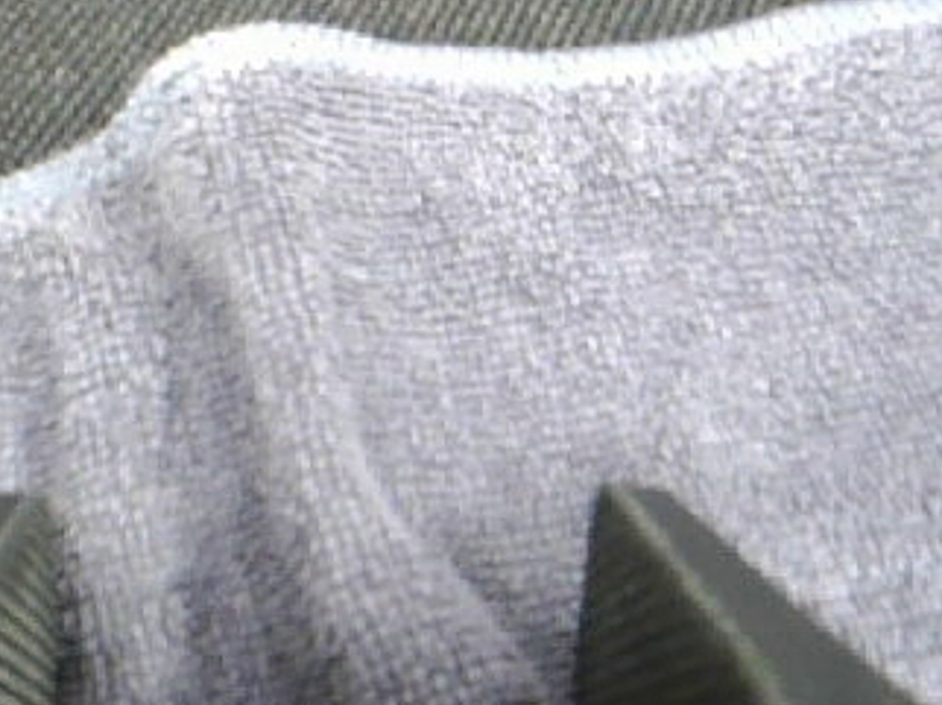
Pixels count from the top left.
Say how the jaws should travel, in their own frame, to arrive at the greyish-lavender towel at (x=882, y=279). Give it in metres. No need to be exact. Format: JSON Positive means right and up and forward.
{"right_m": 0.06, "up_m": 0.01, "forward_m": 0.04}
